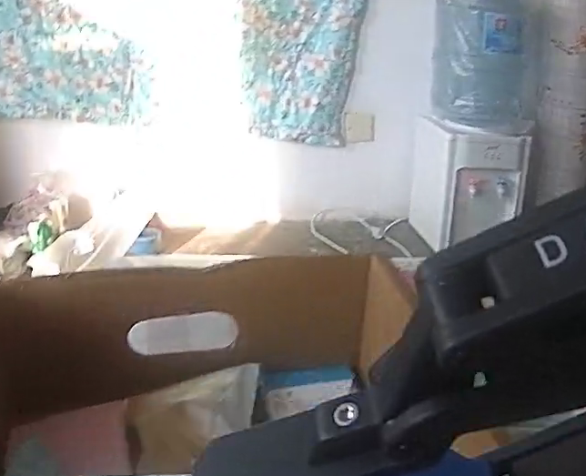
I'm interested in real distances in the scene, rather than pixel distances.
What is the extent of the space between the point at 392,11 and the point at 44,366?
1710 mm

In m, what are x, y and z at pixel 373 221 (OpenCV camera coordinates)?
(0.250, -0.055, 2.117)

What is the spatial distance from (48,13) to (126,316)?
154.1 centimetres

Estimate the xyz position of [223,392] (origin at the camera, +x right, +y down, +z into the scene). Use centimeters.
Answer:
(-4.6, 10.3, 44.5)

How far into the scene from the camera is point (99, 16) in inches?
70.15

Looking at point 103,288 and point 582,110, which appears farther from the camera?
point 582,110

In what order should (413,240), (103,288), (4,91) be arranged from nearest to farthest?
(103,288)
(4,91)
(413,240)

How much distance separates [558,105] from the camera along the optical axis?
1928mm

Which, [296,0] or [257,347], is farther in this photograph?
[296,0]

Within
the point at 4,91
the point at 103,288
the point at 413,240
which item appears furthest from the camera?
the point at 413,240

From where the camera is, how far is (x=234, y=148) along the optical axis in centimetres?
200.8

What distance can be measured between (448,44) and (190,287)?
1.53 m

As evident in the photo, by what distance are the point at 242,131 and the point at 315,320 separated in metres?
1.55

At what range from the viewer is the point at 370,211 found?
214.4 centimetres

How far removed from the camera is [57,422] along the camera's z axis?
15.95 inches

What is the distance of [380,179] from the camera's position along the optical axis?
2109 millimetres

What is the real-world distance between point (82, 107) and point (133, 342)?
5.023 feet

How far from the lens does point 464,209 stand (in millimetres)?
1913

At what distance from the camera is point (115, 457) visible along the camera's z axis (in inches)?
15.07

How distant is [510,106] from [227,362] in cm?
157.5

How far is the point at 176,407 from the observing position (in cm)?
42.8

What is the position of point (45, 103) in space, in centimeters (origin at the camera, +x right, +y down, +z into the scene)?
(-68.1, -40.4, 182.7)
